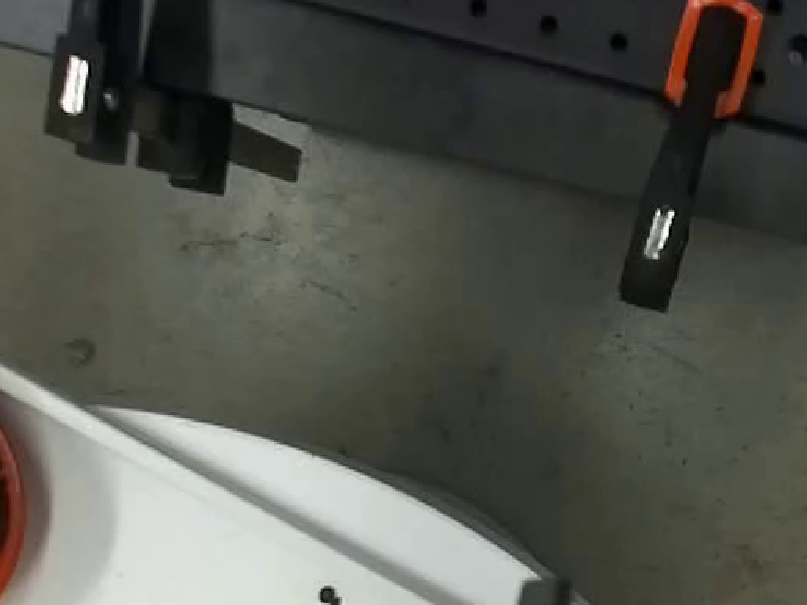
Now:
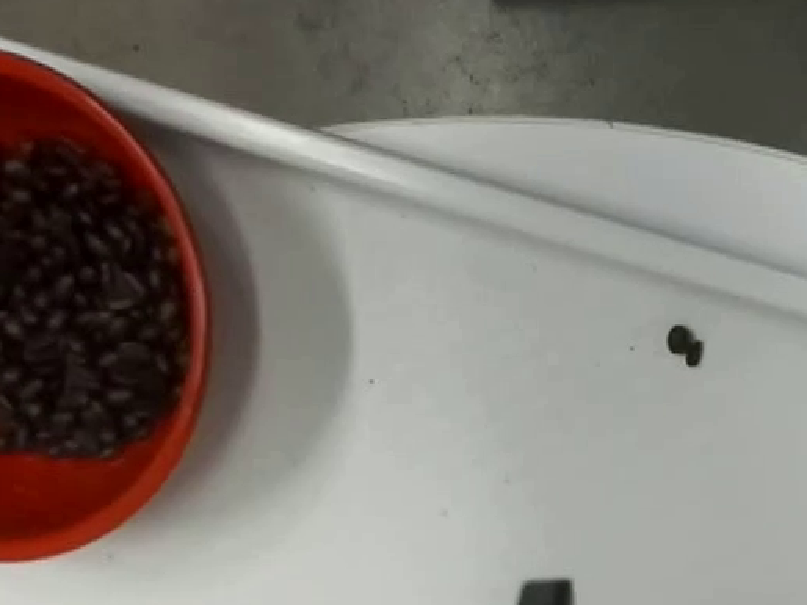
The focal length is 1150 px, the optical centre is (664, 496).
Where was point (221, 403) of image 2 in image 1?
[12, 565]
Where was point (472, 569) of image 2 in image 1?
out of view
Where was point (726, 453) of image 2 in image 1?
out of view
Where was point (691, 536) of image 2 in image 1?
out of view
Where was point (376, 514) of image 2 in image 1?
out of view
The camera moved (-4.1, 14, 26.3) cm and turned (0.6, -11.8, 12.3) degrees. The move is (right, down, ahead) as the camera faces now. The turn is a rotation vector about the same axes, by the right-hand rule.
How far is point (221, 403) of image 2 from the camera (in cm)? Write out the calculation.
Match in image 1: (12, 565)
Lens distortion: small
With the camera's turn undone = (12, 565) rotated by (-0.6, 11.8, -12.3) degrees = (321, 673)
Parallax in y = 673 - 403 = 270 px
Pixels from centre = 673 - 496 = 177 px
Depth = (focal length × move down - pixels from centre × move ahead) / parallax = (1150 × 14 - 177 × 26.3) / 270 = (16100 - 4655.1) / 270 = 11444.9 / 270 = 42.4 cm
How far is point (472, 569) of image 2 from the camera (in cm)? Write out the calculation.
Match in image 1: out of view, so can't triangulate
Depth ≈ 42.0 cm
